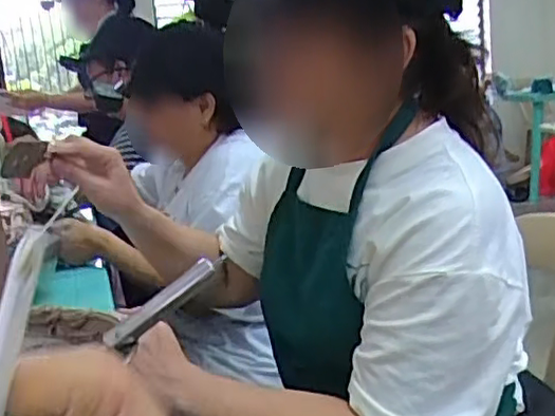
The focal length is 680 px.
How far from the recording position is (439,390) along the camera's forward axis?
2.147 feet

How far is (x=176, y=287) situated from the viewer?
0.553 metres

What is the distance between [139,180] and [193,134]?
26.1cm

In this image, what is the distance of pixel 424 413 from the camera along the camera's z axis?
0.655m

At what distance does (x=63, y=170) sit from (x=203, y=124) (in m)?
0.426

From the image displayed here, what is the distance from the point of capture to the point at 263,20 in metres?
0.796

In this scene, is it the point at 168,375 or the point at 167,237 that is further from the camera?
the point at 167,237

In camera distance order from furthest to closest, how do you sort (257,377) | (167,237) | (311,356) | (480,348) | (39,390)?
(257,377)
(167,237)
(311,356)
(480,348)
(39,390)

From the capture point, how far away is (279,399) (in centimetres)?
69.6

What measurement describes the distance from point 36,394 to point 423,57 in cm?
61.6

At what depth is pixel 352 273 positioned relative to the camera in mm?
708

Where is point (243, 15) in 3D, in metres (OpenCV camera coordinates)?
(-0.038, -0.215, 0.758)

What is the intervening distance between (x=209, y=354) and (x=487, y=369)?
671 mm

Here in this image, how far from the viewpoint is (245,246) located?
3.147ft

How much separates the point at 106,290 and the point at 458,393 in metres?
0.646

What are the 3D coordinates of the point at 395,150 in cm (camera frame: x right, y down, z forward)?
(12.6, -6.1, 71.8)

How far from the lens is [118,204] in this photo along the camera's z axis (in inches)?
33.77

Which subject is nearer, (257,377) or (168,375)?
(168,375)

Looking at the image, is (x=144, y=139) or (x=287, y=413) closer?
(x=287, y=413)

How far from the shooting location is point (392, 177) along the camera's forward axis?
0.708 metres

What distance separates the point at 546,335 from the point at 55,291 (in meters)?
0.759

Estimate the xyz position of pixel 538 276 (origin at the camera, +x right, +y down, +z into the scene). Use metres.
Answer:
(0.396, 0.103, 1.018)

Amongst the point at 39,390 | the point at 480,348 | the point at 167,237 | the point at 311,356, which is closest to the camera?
the point at 39,390
